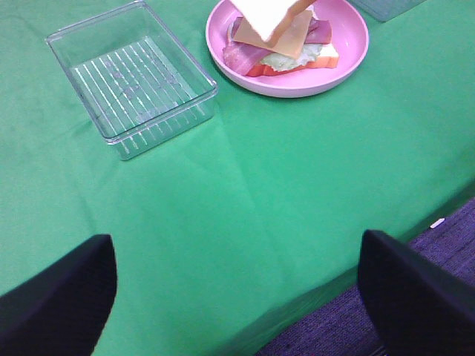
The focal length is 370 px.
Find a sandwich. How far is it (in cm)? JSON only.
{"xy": [253, 53], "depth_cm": 45.6}
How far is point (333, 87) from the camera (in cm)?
46.7
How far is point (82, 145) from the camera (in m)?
0.42
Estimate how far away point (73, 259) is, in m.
0.10
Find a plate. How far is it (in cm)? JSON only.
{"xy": [350, 40], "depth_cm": 49.3}
